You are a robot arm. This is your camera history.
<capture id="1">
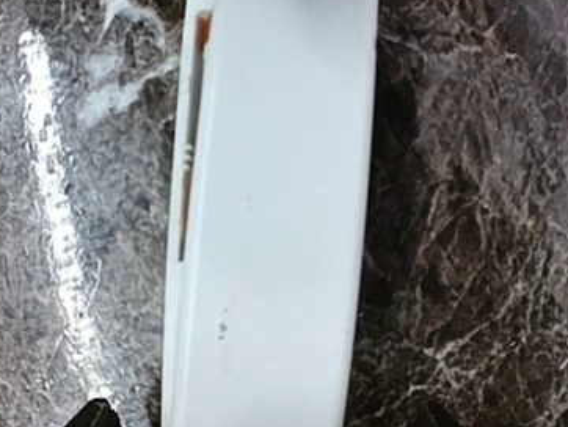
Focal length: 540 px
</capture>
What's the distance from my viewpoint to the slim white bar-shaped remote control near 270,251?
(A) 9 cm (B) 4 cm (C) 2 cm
A
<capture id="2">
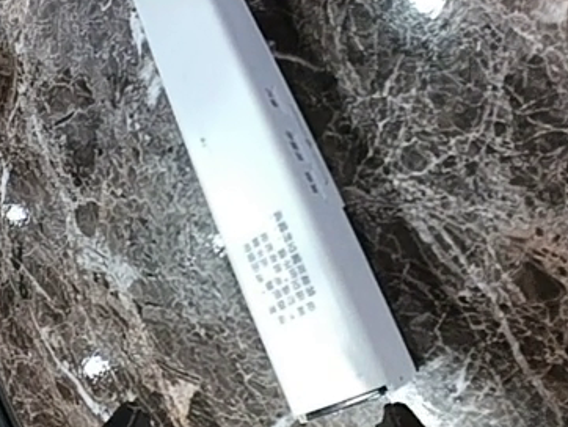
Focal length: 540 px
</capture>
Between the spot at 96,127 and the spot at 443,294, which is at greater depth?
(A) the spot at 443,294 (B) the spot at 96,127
B
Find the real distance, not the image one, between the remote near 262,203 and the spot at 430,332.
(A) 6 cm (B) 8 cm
A
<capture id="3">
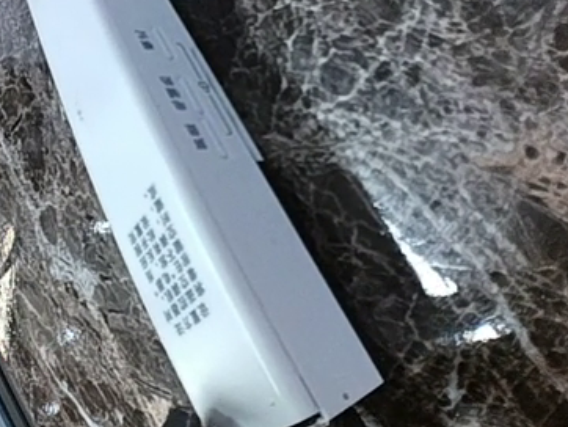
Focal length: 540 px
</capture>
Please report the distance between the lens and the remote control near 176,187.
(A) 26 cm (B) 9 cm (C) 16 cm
B
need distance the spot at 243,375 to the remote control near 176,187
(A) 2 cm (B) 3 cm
B
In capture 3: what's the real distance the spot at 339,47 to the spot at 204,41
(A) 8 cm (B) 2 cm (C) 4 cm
C
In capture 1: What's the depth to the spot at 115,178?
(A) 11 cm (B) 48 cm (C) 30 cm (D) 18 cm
A
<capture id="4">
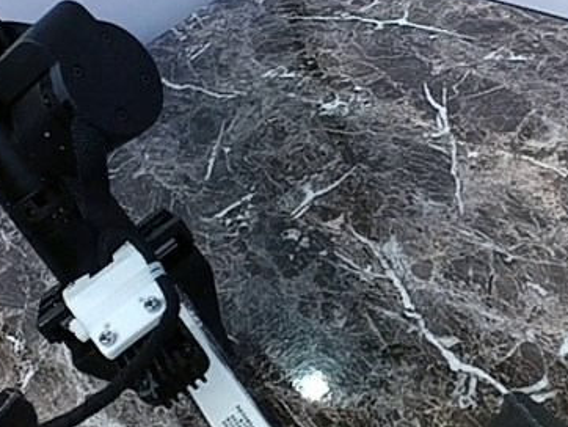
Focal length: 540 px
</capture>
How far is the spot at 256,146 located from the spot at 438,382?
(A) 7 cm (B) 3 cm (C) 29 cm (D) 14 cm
C
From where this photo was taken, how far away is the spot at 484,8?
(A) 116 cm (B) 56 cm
B
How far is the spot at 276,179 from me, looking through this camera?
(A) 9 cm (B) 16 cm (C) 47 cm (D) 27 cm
C
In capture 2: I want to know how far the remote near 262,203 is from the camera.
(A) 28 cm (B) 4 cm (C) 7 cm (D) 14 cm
D
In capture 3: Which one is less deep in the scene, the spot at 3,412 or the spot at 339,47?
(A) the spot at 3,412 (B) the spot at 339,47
B
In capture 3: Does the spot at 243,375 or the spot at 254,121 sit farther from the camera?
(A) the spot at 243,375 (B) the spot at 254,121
B
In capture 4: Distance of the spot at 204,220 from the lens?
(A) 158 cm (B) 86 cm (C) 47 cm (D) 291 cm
C
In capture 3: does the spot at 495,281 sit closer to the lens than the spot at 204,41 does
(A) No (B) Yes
B
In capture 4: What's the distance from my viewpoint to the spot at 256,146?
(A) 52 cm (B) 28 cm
A
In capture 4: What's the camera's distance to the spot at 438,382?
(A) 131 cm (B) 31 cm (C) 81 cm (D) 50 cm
B
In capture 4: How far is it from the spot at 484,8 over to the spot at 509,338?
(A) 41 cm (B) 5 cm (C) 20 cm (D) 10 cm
A
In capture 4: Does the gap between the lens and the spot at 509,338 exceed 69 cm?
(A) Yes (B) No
B
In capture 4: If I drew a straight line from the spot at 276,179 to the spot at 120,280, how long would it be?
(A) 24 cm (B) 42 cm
A
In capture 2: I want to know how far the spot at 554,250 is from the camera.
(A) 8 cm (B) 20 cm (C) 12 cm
C
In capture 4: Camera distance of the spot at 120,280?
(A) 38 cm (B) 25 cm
B
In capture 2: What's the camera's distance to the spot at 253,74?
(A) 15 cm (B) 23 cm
A
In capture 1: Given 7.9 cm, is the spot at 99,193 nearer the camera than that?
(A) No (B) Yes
A
